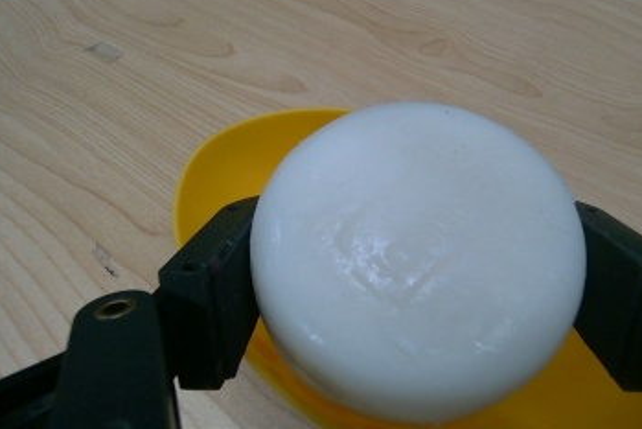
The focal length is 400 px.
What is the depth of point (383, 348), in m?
0.066
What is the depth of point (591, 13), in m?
0.211
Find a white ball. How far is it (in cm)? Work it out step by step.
Pixel: (418, 240)
Edges: (252, 262), (584, 262)
Size in the image = 584 - 252 = 332 px
Actual size ≈ 6.3 cm
Distance from the camera = focal length × actual size / size in the image = 400 × 6.3 / 332 = 7.6 cm
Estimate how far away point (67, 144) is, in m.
0.187
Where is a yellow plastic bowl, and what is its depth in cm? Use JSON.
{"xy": [230, 168], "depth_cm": 11.9}
